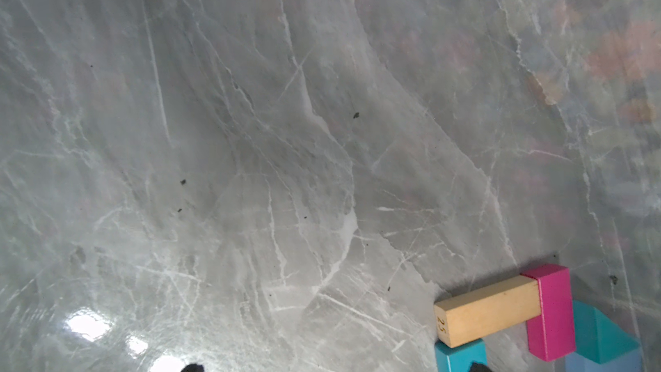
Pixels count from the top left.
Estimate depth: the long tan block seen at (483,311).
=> About 0.184 meters from the camera.
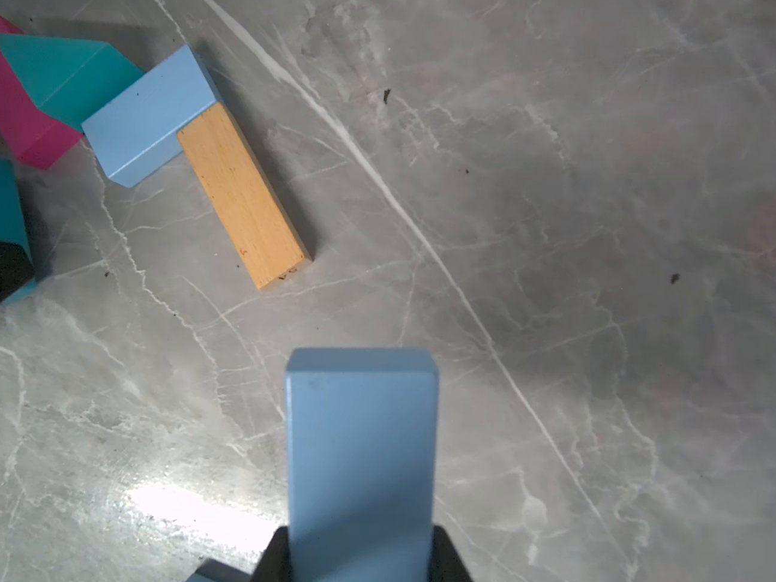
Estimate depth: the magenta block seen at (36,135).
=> About 0.187 meters from the camera.
